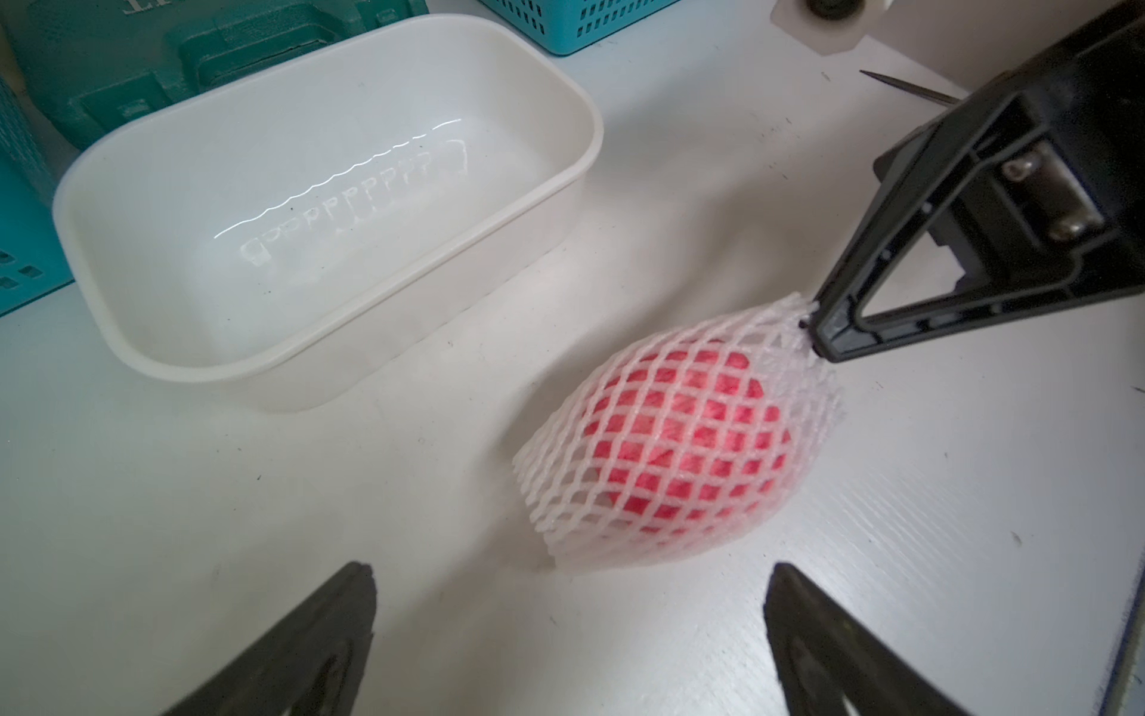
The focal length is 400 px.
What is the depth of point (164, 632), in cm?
16.4
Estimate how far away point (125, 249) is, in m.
0.190
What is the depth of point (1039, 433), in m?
0.224
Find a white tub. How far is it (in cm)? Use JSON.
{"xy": [288, 222], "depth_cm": 25.3}
